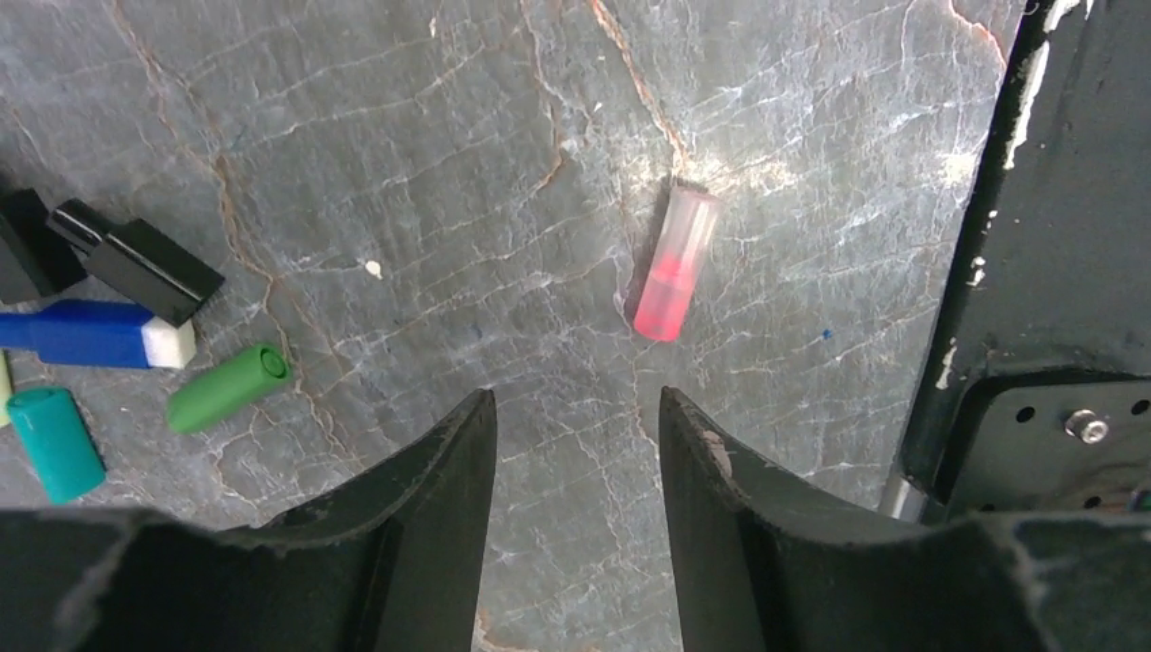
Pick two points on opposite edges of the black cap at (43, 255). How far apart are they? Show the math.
Physical size ~ 2.1 cm
Edges: (43, 205), (43, 298)
Size in the image = 298 - 205 = 93 px
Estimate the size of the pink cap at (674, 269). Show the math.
Physical size ~ 4.1 cm
Edges: (655, 338), (697, 192)
Size in the image = sqrt((697 - 655)**2 + (338 - 192)**2) = 152 px
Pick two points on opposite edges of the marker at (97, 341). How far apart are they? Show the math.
Physical size ~ 1.5 cm
Edges: (96, 366), (99, 302)
Size in the image = sqrt((99 - 96)**2 + (366 - 302)**2) = 64 px
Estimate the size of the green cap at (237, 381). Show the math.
Physical size ~ 3.2 cm
Edges: (168, 421), (283, 356)
Size in the image = sqrt((283 - 168)**2 + (421 - 356)**2) = 132 px
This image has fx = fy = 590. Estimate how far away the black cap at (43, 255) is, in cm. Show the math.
Distance from the camera = focal length * physical size / size in the image = 590 * 2.1 / 93 = 13.3 cm
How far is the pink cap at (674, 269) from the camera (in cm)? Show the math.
Distance from the camera = focal length * physical size / size in the image = 590 * 4.1 / 152 = 15.9 cm
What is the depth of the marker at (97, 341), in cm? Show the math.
Distance from the camera = focal length * physical size / size in the image = 590 * 1.5 / 64 = 13.8 cm
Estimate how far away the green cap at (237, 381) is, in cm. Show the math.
Distance from the camera = focal length * physical size / size in the image = 590 * 3.2 / 132 = 14.3 cm
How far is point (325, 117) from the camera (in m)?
0.132
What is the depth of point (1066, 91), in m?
0.148
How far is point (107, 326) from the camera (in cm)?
13.8
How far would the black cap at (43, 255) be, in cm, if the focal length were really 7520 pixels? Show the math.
Distance from the camera = focal length * physical size / size in the image = 7520 * 2.1 / 93 = 169.8 cm
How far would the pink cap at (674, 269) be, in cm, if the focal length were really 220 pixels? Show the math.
Distance from the camera = focal length * physical size / size in the image = 220 * 4.1 / 152 = 5.9 cm
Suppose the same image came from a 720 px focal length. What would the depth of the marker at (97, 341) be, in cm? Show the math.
Distance from the camera = focal length * physical size / size in the image = 720 * 1.5 / 64 = 16.9 cm
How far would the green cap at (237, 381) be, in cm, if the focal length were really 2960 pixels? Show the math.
Distance from the camera = focal length * physical size / size in the image = 2960 * 3.2 / 132 = 71.8 cm
